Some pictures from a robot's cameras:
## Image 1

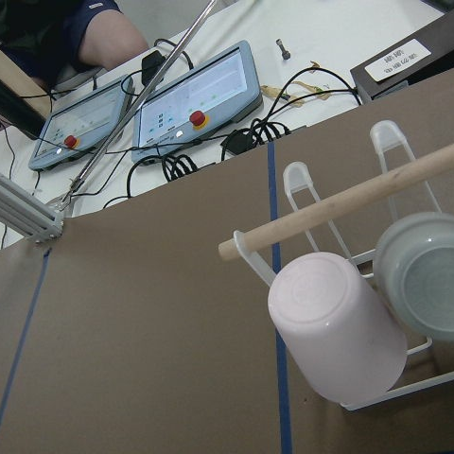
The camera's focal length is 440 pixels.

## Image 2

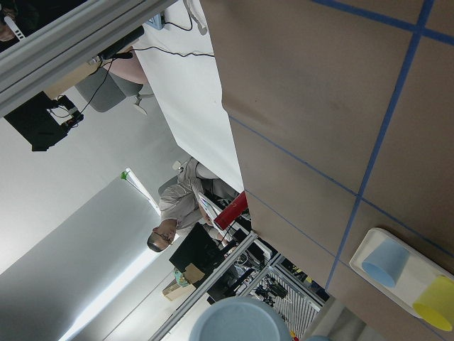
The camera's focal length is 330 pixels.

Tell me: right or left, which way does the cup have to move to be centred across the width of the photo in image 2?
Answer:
Left
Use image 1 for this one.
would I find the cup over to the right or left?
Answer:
Right
